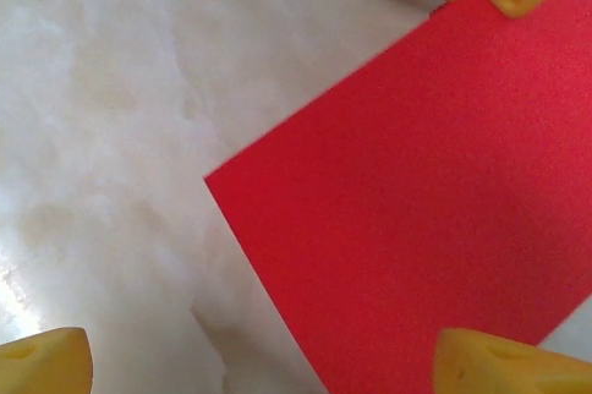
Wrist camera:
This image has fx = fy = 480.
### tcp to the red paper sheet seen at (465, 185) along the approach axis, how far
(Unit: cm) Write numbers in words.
Four centimetres.

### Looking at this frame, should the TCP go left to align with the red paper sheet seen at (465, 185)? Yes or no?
No.

